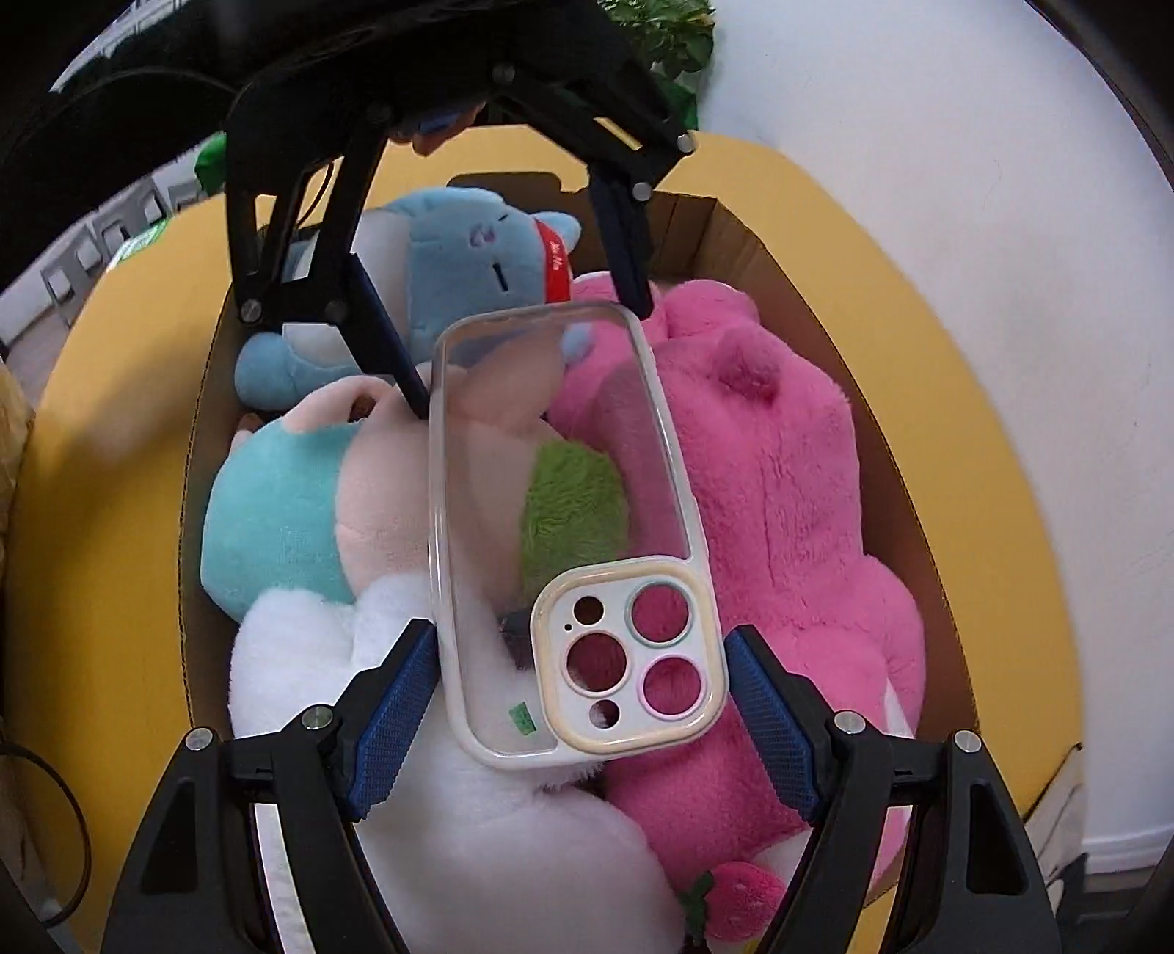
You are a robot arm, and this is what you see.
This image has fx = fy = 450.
Say which is more distant from the camera: the blue plush at <469, 243> or the box at <741, 235>.
(a) the box
(b) the blue plush

a

width of the case at <572, 529>?
(a) 48 mm
(b) 200 mm
(c) 125 mm
(d) 78 mm

d

The yellow table at <946, 351> or the pink plush at <778, 514>, farther from camera?
(a) the pink plush
(b) the yellow table

b

